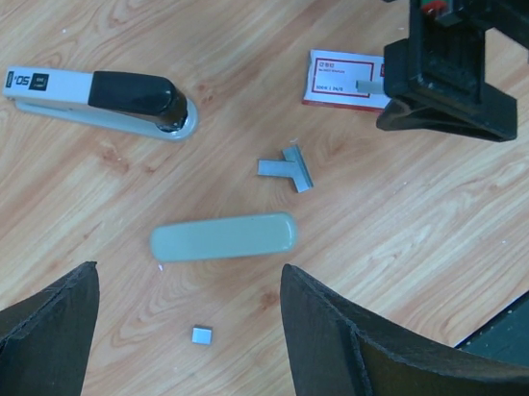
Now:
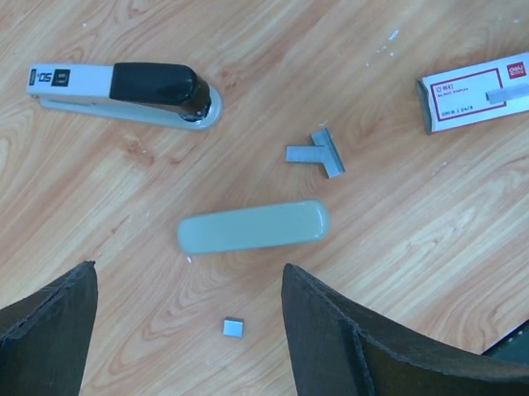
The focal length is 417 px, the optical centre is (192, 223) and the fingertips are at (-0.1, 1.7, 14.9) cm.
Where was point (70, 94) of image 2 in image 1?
[48, 99]
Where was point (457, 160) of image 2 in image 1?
[415, 180]
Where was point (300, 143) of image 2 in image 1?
[272, 158]
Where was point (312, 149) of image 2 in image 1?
[282, 164]
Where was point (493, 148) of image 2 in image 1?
[448, 171]
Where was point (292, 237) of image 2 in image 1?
[262, 248]
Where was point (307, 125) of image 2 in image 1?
[279, 141]
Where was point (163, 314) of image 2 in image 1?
[133, 321]
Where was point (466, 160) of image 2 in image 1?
[423, 181]
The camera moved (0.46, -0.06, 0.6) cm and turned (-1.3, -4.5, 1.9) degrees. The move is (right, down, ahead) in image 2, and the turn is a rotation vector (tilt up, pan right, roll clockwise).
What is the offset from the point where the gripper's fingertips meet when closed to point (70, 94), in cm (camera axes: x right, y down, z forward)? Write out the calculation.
Same point in image 1: (48, 99)
Lens distortion: small
Corrected for the turn = (48, 99) rotated by (1.3, 4.5, -1.9) degrees = (79, 96)
Shift in x = 79 - 70 = 9 px, too small to triangulate
Depth by eye ~ 30.5 cm
Right of the camera = (x - centre x) * depth / focal length = (70 - 192) * 30.5 / 417 = -8.9 cm
Down from the camera = (y - centre y) * depth / focal length = (94 - 223) * 30.5 / 417 = -9.4 cm
Offset = (right, down, depth) - fingertips = (-8.9, -9.4, 30.5) - (-0.1, 1.7, 14.9) = (-8.8, -11.1, 15.6) cm
Is that point where the fingertips would close? no
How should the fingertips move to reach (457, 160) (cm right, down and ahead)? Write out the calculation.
Same point in image 1: (415, 180)
Lens distortion: small
Corrected for the turn = (415, 180) rotated by (1.3, 4.5, -1.9) degrees = (458, 160)
Shift in x = 458 - 457 = 1 px, too small to triangulate
Depth by eye ~ 29.4 cm
Right of the camera ~ 18.9 cm
Down from the camera ~ -4.6 cm
Offset = (right, down, depth) - fingertips = (18.9, -4.6, 29.4) - (-0.1, 1.7, 14.9) = (19.0, -6.3, 14.5) cm
Is that point where the fingertips would close? no
